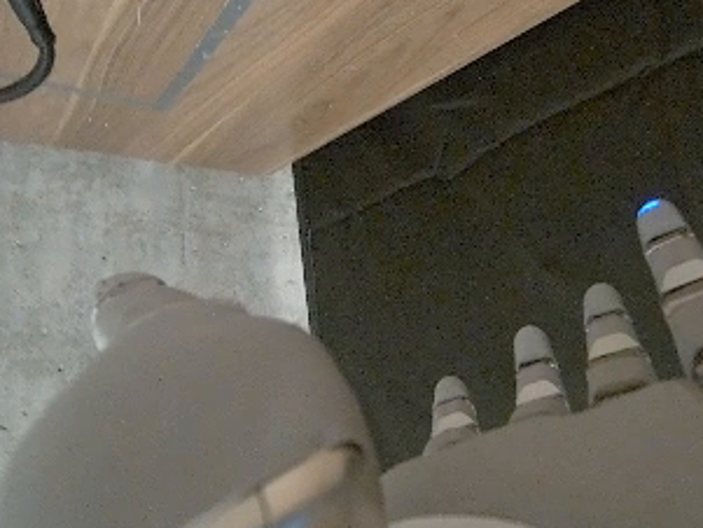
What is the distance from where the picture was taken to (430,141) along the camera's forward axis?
22.81 inches

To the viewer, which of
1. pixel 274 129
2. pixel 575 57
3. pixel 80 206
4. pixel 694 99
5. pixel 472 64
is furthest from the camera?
pixel 80 206

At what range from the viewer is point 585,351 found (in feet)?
1.369

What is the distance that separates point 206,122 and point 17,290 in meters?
0.347

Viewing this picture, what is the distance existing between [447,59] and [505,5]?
8.9 cm

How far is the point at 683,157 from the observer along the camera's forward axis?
1.167ft

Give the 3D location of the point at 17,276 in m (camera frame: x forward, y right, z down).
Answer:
(0.760, -0.436, 0.020)

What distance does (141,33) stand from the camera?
0.490 metres

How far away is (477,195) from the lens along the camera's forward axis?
0.525 meters

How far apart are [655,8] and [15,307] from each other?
801 mm

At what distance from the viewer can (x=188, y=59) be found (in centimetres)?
52.9

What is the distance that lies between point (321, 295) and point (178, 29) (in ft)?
1.234

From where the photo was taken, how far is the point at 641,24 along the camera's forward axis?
38.8 centimetres

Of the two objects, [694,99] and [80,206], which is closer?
[694,99]

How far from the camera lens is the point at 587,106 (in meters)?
0.424

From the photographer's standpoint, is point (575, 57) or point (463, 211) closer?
point (575, 57)

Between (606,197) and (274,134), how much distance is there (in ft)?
1.355

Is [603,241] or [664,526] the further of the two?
[603,241]

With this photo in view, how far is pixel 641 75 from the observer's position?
1.265 ft

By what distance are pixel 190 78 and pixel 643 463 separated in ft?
1.868

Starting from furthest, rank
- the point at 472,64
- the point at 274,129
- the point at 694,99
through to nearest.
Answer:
1. the point at 274,129
2. the point at 472,64
3. the point at 694,99

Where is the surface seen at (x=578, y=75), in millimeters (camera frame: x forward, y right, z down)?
(432, 196, -148)

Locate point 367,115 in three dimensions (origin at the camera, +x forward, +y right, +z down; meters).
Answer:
(0.620, 0.024, -0.157)
